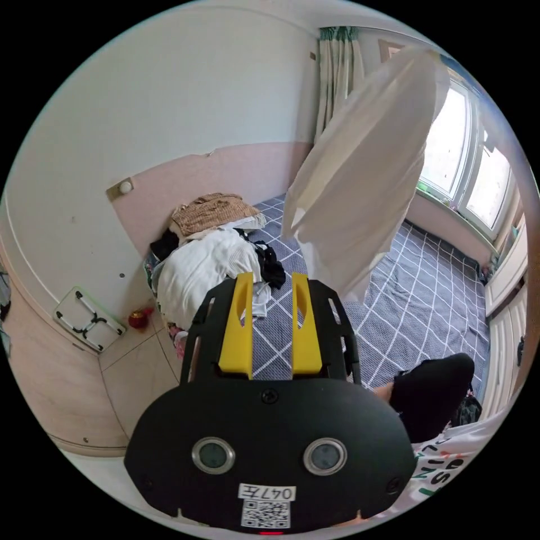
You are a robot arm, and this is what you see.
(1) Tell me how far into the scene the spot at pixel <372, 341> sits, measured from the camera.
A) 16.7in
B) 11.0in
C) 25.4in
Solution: C
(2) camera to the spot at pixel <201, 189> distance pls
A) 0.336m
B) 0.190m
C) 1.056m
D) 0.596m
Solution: C
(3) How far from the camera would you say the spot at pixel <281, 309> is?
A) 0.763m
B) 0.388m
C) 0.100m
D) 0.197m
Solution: A
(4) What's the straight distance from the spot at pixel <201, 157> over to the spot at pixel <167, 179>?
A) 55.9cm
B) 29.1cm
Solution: B
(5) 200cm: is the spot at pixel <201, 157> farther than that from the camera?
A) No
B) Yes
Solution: A
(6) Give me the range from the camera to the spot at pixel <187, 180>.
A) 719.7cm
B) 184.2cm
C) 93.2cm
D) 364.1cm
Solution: C
